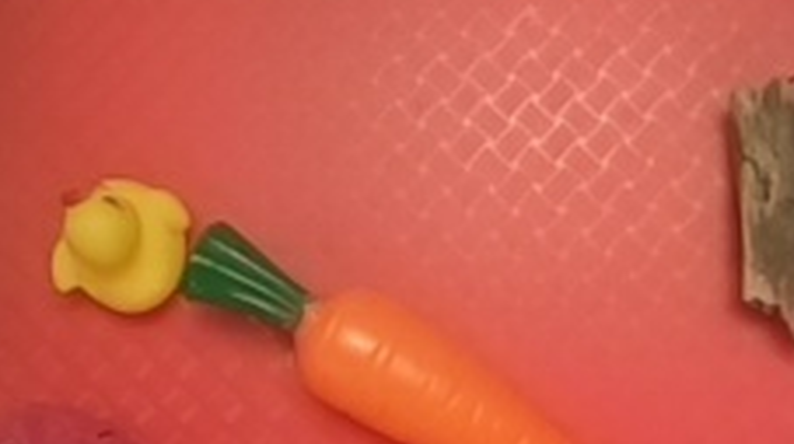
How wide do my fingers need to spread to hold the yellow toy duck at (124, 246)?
3.0 cm
